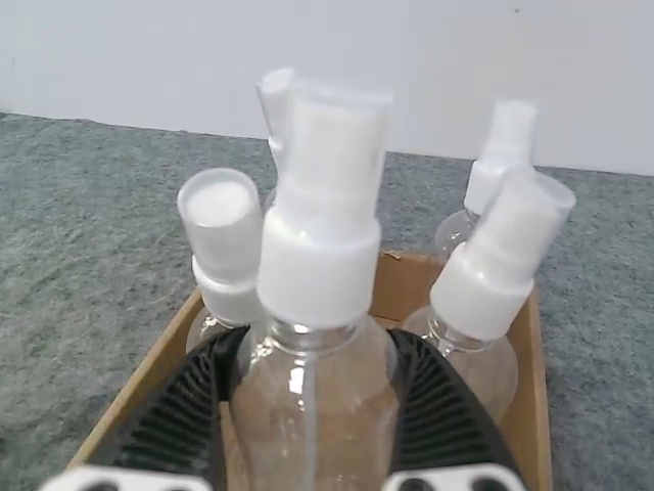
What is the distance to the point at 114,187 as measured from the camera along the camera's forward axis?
0.394m

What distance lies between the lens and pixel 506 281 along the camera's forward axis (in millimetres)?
115

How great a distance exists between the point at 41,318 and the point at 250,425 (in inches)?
8.92

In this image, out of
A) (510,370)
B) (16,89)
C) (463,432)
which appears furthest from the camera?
(16,89)

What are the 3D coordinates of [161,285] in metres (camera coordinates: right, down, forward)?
(-0.112, 0.025, 0.297)

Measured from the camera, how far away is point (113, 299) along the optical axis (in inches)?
11.26

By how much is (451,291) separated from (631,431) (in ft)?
0.570

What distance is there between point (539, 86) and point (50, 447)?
447 mm

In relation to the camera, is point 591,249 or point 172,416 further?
point 591,249

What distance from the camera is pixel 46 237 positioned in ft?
1.098

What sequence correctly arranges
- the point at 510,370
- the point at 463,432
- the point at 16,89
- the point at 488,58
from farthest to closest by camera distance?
the point at 16,89 > the point at 488,58 > the point at 510,370 > the point at 463,432

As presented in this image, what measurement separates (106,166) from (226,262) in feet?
1.205

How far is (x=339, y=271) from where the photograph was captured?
0.087 m

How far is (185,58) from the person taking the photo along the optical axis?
0.447 metres

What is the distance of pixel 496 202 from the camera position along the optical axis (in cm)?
11.5

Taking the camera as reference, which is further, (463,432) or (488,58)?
(488,58)

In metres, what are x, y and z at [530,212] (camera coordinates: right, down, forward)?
(0.045, -0.008, 0.107)

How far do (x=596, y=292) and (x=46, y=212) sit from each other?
41.1 cm

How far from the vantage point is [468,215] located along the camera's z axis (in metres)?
0.188

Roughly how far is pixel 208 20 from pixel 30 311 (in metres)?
0.293

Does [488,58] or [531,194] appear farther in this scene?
[488,58]

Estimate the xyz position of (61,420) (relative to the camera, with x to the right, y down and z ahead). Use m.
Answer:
(-0.130, 0.083, 0.219)

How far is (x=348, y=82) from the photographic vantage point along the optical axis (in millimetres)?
441
